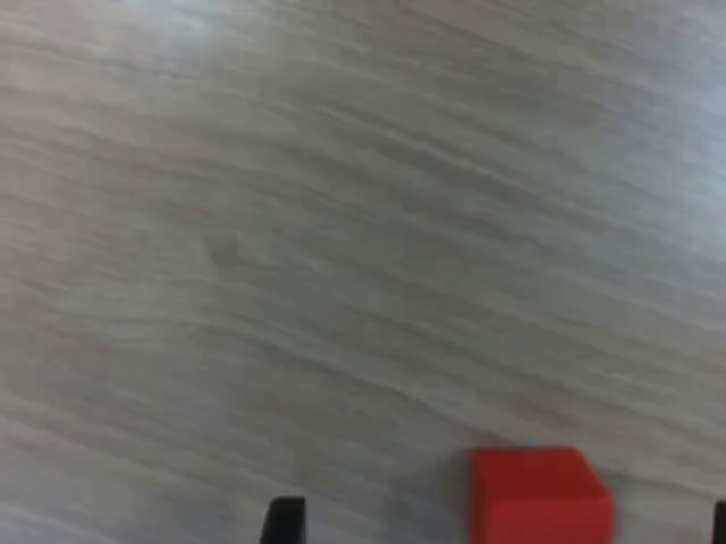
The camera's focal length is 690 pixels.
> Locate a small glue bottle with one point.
This image doesn't seem to have a small glue bottle in it.
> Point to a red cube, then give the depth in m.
(539,494), 0.145 meters
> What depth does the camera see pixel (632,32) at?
Roughly 0.154 meters.
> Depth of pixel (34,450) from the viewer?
Roughly 0.168 meters.
